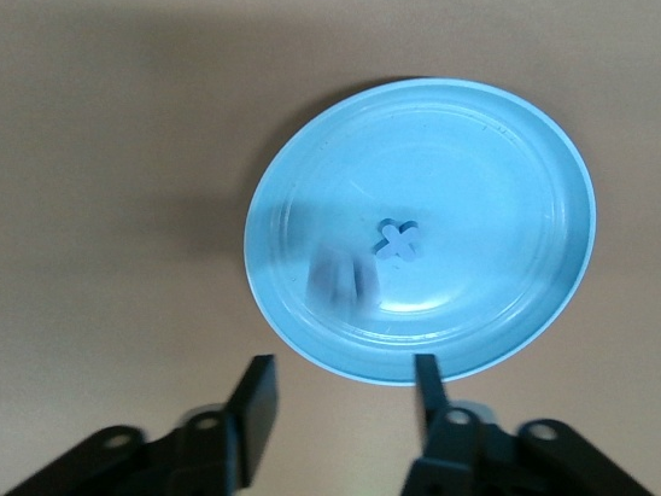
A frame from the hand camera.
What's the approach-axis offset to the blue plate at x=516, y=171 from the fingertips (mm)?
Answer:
I'd say 106 millimetres.
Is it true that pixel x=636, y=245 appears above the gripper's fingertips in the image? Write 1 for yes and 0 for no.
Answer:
1.
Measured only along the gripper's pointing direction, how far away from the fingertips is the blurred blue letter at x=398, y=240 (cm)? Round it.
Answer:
About 11 centimetres.
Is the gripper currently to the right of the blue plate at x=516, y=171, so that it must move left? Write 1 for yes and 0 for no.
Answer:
0
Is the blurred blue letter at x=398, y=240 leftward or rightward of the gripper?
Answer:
That's right.
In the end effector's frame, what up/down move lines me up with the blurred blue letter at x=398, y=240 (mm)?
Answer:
Move the gripper 28 millimetres up.
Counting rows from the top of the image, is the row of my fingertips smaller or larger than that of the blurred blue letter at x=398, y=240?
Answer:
The row number is larger for the fingertips.
